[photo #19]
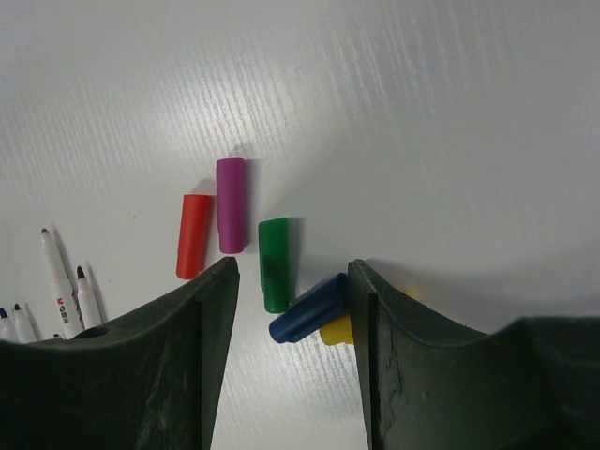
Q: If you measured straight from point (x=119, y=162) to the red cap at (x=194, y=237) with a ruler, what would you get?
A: 5.9 centimeters
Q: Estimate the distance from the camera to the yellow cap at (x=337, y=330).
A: 15.0 centimeters
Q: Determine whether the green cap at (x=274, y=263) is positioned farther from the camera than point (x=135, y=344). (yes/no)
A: Yes
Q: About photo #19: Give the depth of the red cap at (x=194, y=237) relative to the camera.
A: 16.9 centimeters
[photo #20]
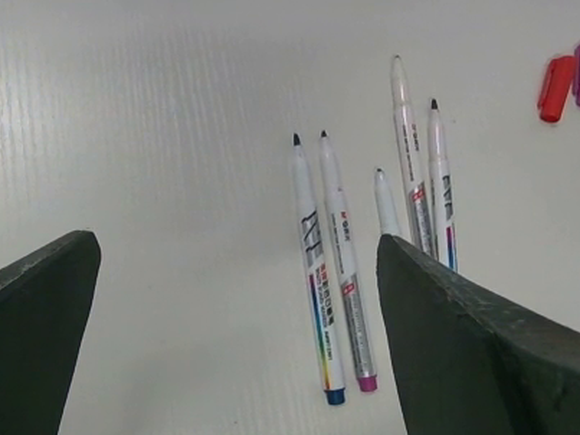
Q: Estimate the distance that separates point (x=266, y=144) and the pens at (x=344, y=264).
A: 7.2 centimeters
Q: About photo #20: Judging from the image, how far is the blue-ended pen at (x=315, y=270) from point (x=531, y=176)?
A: 14.2 centimeters
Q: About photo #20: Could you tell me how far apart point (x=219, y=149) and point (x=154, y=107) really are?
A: 3.8 centimeters
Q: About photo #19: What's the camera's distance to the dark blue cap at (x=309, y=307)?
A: 15.2 centimeters
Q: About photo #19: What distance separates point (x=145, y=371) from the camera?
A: 6.7 centimeters
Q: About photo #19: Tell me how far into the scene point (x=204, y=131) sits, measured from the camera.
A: 16.4 centimeters
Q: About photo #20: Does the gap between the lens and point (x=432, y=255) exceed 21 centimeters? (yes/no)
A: Yes
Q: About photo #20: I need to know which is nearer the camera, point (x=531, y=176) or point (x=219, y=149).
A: Point (x=219, y=149)
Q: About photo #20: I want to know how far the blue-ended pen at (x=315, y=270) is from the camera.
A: 28.6 centimeters
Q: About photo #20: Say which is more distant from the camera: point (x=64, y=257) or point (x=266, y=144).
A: Point (x=266, y=144)
